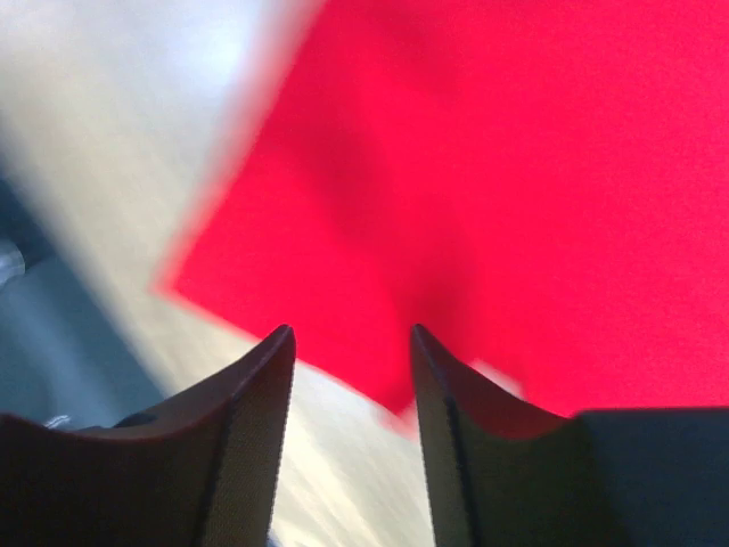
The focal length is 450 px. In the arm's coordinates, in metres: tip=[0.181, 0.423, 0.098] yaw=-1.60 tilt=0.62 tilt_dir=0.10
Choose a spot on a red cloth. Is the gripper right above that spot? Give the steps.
Red cloth: at (513, 148)
Spot straight below the gripper: (370, 278)
Error right in the picture ≈ 0.062 m
Error up in the picture ≈ 0.059 m
Picture right, in the arm's axes = (cos(yaw), sin(yaw)) = (cos(-1.60), sin(-1.60)) = (-0.029, -1.000)
Picture up, in the arm's axes = (-sin(yaw), cos(yaw)) = (1.000, -0.029)
Move = error right × picture right + error up × picture up = 0.062 × (-0.029, -1.000) + 0.059 × (1.000, -0.029) = (0.057, -0.064) m
Goal = tip + move = (0.181, 0.423) + (0.057, -0.064) = (0.238, 0.359) m
Distance to move = √(0.057² + (-0.064)²) = 0.086 m
Lined up (within 0.02 m)? 0.086 ≥ 0.02, so no
